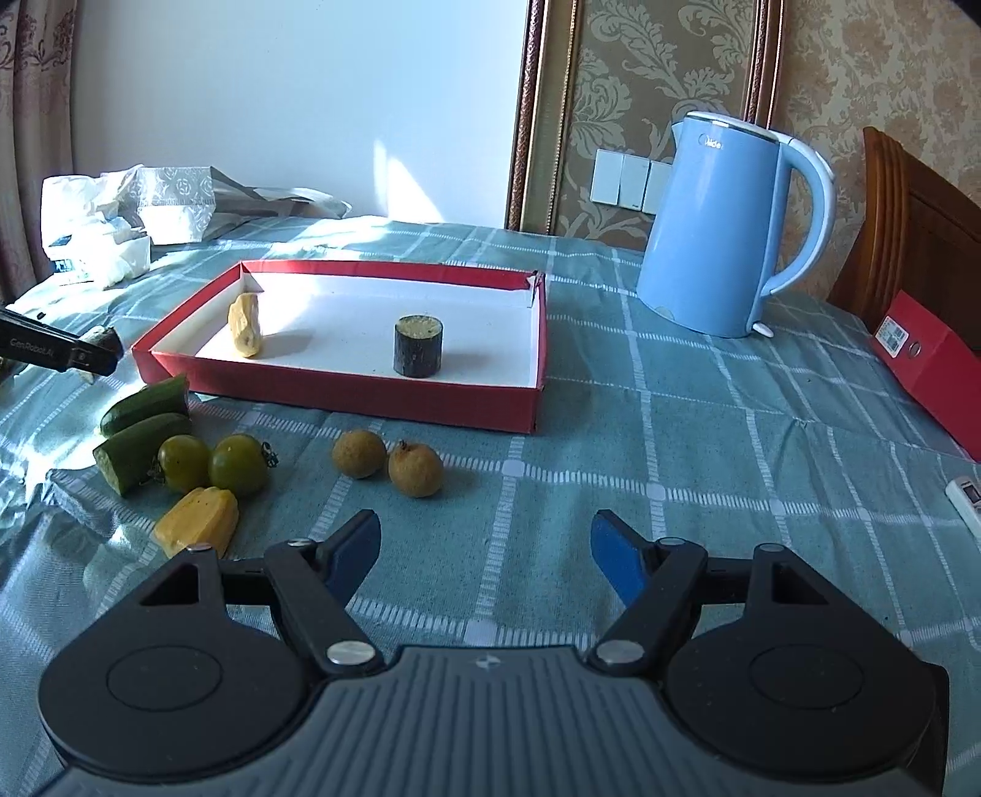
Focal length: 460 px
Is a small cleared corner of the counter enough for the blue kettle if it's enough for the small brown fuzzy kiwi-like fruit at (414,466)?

no

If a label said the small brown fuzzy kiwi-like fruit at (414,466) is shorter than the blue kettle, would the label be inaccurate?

no

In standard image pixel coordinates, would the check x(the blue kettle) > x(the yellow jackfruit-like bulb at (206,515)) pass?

yes

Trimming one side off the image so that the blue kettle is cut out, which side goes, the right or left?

right

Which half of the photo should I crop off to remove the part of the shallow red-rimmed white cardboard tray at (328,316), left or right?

left

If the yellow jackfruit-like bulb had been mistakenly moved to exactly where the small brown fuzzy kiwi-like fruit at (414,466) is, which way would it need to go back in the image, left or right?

left

